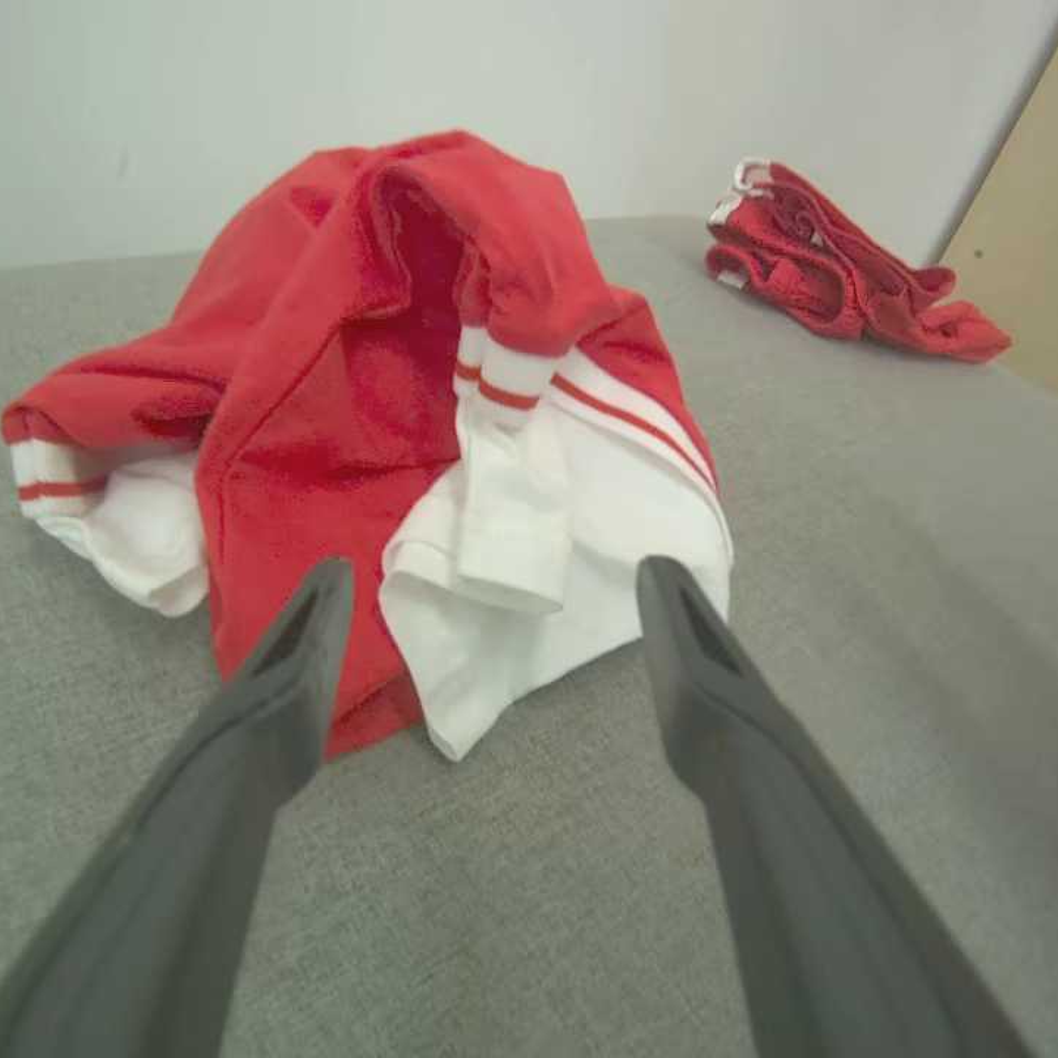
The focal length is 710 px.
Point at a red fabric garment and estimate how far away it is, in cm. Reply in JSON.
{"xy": [797, 254], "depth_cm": 41.7}
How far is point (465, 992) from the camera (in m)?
0.14
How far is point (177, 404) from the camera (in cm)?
17.7
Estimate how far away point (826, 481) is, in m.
0.30
